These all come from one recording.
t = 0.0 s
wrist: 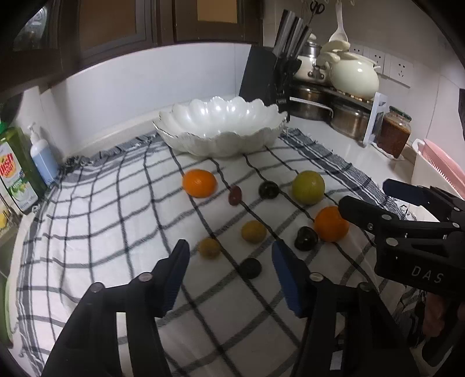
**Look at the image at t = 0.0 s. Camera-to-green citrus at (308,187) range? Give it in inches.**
8.7in

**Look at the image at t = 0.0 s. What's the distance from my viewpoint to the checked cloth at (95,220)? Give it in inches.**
8.8in

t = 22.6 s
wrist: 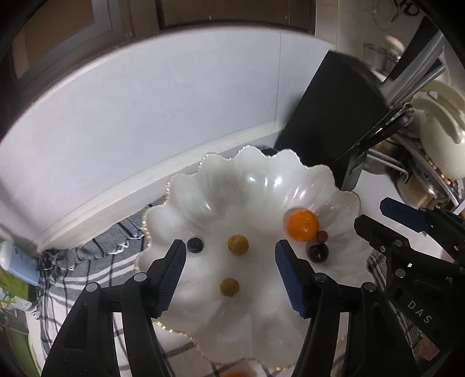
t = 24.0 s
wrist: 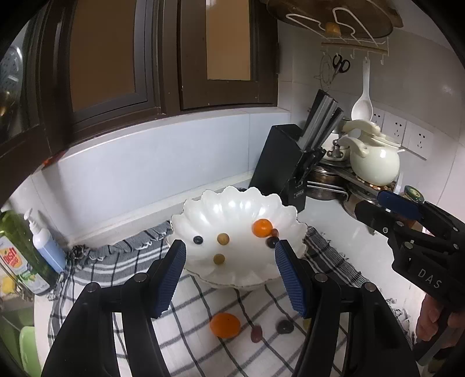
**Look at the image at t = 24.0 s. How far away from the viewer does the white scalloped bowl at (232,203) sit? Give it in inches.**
18.3in

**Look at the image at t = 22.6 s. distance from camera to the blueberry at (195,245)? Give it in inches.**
9.0in

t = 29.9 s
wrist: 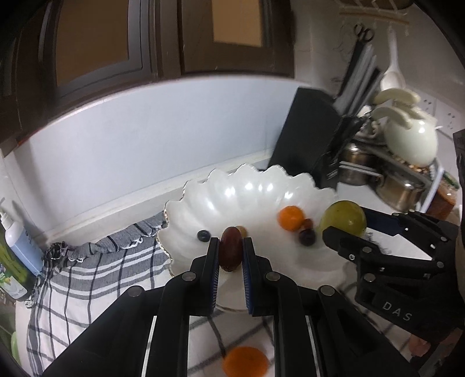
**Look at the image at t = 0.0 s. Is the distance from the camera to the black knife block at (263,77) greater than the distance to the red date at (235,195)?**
yep

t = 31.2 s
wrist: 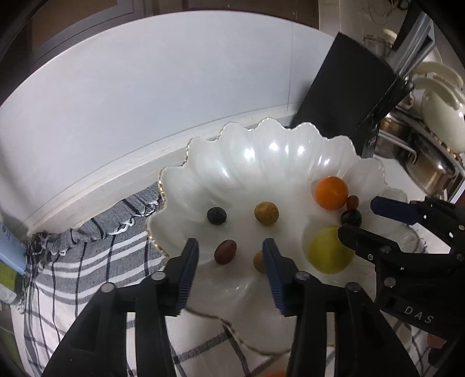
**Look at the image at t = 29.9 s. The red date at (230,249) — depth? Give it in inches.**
4.5in

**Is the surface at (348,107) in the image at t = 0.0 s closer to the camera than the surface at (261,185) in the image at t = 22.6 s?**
nope

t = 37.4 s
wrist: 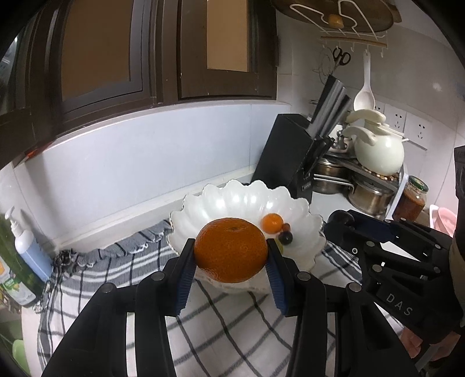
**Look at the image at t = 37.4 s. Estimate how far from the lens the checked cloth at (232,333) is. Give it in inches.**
7.9in

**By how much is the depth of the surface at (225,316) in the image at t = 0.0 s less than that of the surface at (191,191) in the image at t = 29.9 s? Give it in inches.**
6.5in

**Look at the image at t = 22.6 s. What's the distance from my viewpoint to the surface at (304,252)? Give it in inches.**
8.8in

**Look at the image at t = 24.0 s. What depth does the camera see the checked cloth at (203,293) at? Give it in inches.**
11.7in

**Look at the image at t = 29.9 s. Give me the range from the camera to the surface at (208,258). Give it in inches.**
3.6in

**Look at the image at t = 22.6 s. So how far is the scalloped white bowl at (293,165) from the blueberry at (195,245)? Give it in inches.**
7.3in

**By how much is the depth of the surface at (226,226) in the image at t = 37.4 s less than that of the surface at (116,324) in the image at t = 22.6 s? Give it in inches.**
2.5in

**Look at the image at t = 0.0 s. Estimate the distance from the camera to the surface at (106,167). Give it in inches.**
13.2in

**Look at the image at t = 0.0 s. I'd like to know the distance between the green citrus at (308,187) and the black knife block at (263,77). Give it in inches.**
13.5in

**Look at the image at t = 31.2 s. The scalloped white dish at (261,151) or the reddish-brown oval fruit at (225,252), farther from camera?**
the scalloped white dish

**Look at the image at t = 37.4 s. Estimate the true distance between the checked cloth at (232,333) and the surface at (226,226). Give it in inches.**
8.0in

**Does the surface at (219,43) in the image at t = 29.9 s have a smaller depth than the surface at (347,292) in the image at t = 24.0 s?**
nope

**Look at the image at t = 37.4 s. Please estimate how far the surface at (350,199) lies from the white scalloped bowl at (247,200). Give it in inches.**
13.2in

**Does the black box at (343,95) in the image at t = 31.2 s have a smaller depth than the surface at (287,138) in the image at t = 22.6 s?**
yep

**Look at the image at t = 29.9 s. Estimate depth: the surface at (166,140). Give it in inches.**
12.0in

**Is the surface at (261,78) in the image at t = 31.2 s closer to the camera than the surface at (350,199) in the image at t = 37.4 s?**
yep

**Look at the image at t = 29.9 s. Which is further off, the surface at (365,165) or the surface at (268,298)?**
the surface at (365,165)

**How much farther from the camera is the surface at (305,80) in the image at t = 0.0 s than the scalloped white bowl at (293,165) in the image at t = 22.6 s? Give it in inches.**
7.1in

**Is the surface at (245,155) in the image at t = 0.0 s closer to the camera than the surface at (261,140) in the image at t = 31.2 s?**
nope

